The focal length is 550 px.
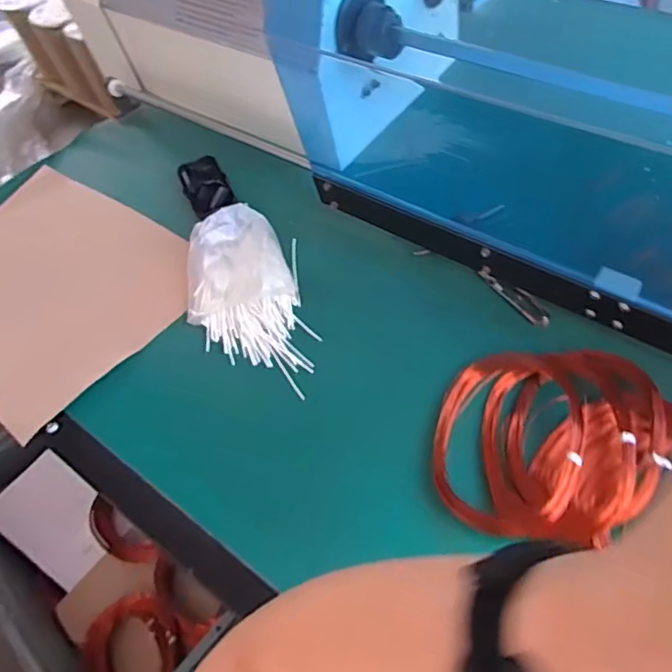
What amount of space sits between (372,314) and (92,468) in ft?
0.958

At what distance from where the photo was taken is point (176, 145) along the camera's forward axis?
85.9cm

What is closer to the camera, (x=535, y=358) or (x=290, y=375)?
(x=535, y=358)

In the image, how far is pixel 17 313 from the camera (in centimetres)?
86.3

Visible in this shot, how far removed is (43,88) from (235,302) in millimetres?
2414

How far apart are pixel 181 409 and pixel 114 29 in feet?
1.989

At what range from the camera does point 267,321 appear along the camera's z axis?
1.937 feet

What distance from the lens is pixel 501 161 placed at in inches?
25.97

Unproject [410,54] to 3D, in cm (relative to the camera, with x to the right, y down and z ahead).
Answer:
(11.6, -43.2, 77.8)

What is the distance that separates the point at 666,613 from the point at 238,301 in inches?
20.45

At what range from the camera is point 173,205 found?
847mm

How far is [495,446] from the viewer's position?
0.470 metres

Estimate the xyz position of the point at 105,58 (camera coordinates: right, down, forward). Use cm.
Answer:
(-34.5, -43.3, 85.3)

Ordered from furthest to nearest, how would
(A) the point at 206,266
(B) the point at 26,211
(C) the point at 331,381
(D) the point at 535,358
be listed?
(B) the point at 26,211
(A) the point at 206,266
(C) the point at 331,381
(D) the point at 535,358

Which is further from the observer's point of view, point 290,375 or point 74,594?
point 74,594

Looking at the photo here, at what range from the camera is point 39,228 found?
2.744ft

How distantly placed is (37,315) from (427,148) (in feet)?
2.024

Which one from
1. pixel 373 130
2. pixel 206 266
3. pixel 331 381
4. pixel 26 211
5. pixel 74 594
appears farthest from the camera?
pixel 74 594

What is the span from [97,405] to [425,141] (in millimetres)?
480

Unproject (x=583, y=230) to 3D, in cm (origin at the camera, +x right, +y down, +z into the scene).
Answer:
(27.4, -11.9, 56.0)

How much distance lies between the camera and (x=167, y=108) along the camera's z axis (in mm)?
852

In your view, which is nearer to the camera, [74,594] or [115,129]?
[115,129]

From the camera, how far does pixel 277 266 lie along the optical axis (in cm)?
62.4
